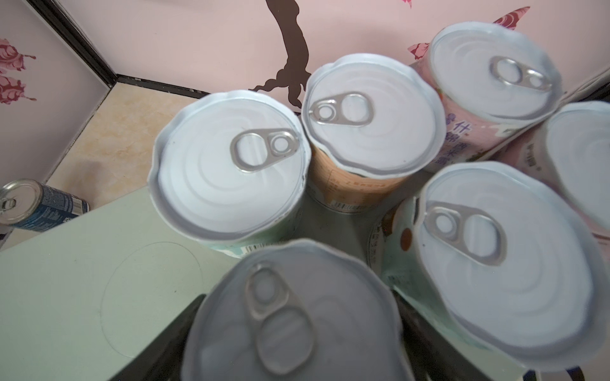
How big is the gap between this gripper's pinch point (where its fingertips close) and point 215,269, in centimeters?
6.8

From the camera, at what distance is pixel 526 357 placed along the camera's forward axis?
0.245 feet

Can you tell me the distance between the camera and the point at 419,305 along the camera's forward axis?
98mm

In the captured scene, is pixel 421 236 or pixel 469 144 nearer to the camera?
pixel 421 236

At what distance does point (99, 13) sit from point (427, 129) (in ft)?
2.492

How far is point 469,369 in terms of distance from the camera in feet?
0.182

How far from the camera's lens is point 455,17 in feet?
1.256

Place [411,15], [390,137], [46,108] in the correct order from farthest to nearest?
[46,108] > [411,15] > [390,137]

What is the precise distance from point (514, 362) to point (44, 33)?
2.987ft

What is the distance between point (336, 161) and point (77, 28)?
2.727 ft

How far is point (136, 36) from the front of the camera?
549mm

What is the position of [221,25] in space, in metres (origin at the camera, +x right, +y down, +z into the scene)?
(-0.168, -0.326, 0.481)

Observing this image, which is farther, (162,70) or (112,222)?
(162,70)

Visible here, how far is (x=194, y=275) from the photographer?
13.8 cm

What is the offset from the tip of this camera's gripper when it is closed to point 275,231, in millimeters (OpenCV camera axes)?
(-9, -28, 4)

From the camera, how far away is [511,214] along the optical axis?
0.307 ft

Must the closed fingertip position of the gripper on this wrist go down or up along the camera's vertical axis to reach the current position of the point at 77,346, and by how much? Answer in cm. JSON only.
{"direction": "down", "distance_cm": 3.9}

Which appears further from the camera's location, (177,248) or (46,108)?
(46,108)

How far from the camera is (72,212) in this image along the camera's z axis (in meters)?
0.461

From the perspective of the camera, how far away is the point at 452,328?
0.083m

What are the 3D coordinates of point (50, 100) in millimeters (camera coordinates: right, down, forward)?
(-642, -195, 558)

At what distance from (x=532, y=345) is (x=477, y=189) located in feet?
0.182

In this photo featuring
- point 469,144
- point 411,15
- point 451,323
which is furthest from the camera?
point 411,15

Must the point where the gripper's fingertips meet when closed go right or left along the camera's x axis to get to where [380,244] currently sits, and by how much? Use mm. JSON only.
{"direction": "right", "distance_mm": 51}

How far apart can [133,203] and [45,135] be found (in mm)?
692

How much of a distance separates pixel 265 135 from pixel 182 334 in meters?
0.081

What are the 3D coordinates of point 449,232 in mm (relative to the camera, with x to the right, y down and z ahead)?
(65, 21, 90)
